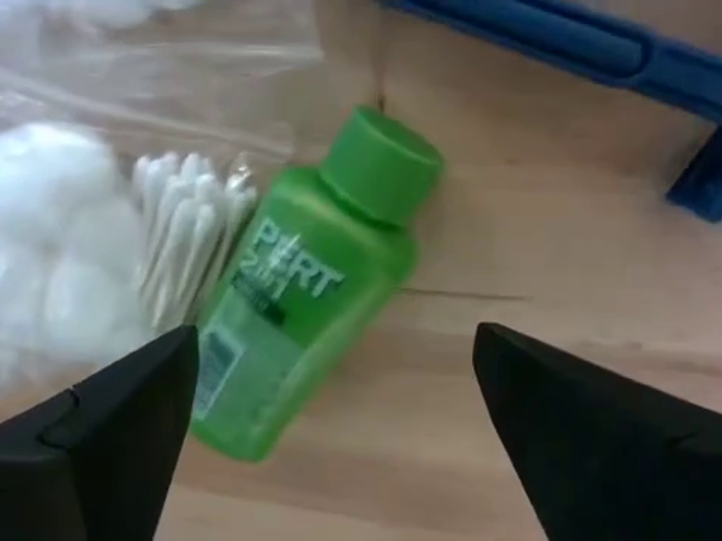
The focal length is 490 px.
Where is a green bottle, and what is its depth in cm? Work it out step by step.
Position in the image: (304, 293)
Opposite edges: (238, 245), (368, 321)
Apparent size = sqrt((368 - 238)**2 + (321 - 245)**2) = 151 px
Physical size ~ 3.5 cm
Distance = focal length * physical size / apparent size = 490 * 3.5 / 151 = 11.4 cm
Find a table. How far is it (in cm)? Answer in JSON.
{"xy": [456, 435], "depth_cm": 14.0}
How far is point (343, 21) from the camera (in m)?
0.11
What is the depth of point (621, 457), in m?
0.07
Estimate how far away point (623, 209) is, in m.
0.10
